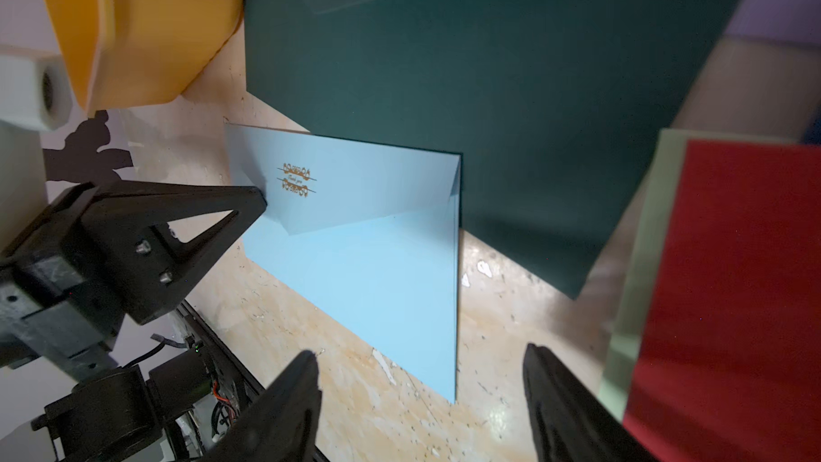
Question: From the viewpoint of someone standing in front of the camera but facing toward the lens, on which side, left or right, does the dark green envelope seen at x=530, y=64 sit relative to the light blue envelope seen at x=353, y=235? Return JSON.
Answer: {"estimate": "left"}

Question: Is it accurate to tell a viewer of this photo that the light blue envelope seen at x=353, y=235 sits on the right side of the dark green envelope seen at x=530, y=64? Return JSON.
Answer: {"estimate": "no"}

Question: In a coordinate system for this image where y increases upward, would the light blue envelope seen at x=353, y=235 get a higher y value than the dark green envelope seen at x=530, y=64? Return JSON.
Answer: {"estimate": "no"}

